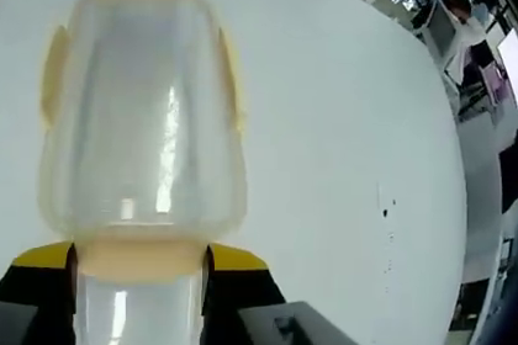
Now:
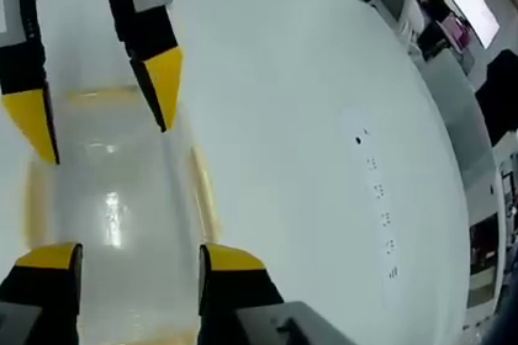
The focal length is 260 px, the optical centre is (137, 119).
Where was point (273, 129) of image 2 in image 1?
[307, 196]
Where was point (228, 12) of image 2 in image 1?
[288, 41]
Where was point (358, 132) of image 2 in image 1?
[386, 203]
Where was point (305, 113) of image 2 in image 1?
[342, 178]
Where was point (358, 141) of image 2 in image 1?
[385, 213]
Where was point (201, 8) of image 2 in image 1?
[260, 31]
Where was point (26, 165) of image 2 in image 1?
[46, 205]
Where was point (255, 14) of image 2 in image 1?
[315, 46]
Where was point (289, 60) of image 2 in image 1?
[340, 111]
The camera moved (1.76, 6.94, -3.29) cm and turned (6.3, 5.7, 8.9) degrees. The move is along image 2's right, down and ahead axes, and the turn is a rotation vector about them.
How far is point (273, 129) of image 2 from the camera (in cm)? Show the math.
In image 1: (307, 196)
Lens distortion: too large to triangulate
Estimated depth ≈ 27.3 cm
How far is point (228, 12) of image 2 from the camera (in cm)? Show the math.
In image 1: (288, 41)
Lens distortion: too large to triangulate
Estimated depth ≈ 38.2 cm
